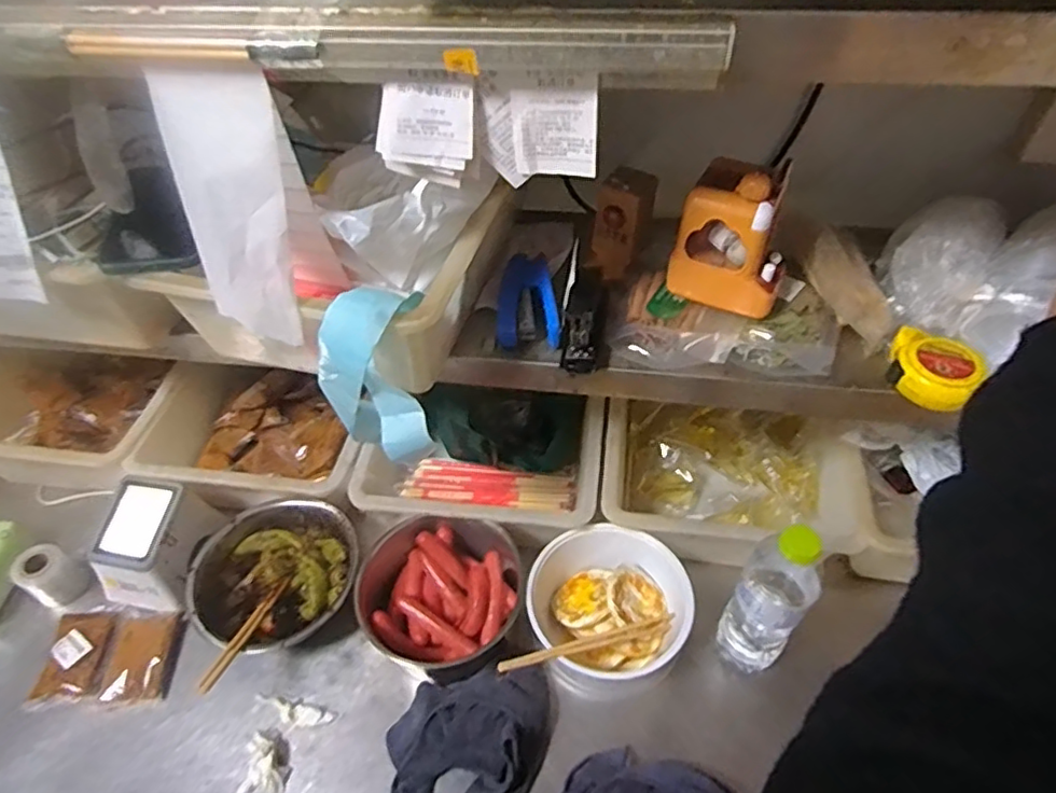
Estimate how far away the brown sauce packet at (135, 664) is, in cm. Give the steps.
Opposite edges: (153, 615), (129, 704)
True size ~ 10.2 cm
Size in the image = sqrt((153 - 129)**2 + (704 - 615)**2) = 92 px
Focal length ~ 650 px
Distance from the camera = focal length * true size / size in the image = 650 * 10.2 / 92 = 72.1 cm
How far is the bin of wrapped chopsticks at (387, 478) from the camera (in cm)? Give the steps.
Opposite edges: (351, 505), (601, 451)
True size ~ 31.9 cm
Size in the image = sqrt((601 - 351)**2 + (505 - 451)**2) = 256 px
Distance from the camera = focal length * true size / size in the image = 650 * 31.9 / 256 = 81.0 cm
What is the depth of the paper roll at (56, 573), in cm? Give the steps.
Opposite edges: (20, 552), (83, 596)
True size ~ 9.0 cm
Size in the image = sqrt((83 - 20)**2 + (596 - 552)**2) = 77 px
Distance from the camera = focal length * true size / size in the image = 650 * 9.0 / 77 = 76.0 cm
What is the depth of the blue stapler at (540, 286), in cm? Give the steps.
Opposite edges: (514, 255), (514, 348)
True size ~ 9.0 cm
Size in the image = 348 - 255 = 93 px
Distance from the camera = focal length * true size / size in the image = 650 * 9.0 / 93 = 62.9 cm
